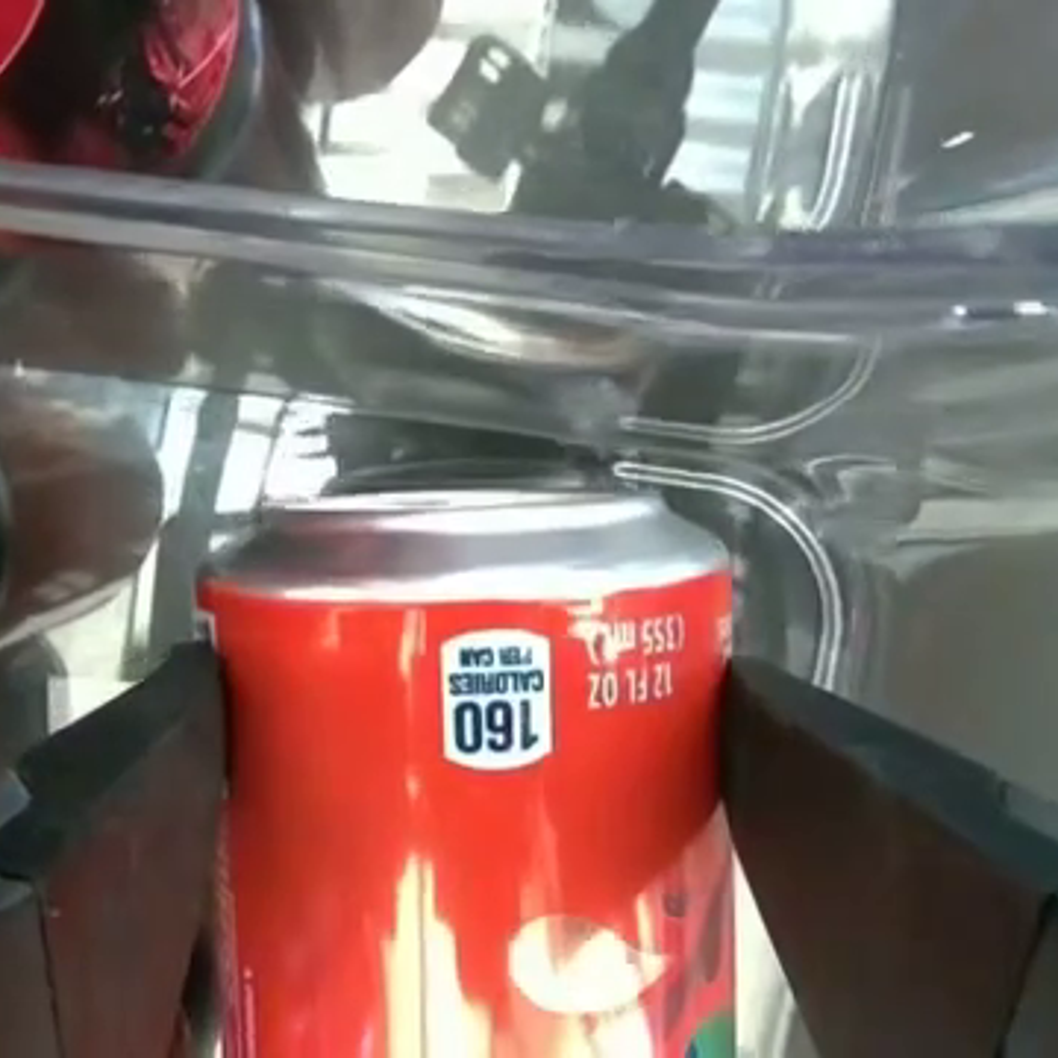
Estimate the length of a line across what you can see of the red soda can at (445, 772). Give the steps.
Physical size ≈ 4.8 cm
Edge pixels: (233, 772), (715, 772)
Size in the image = 715 - 233 = 482 px
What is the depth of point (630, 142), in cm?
12.0
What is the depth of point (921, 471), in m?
0.129
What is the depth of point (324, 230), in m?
0.116
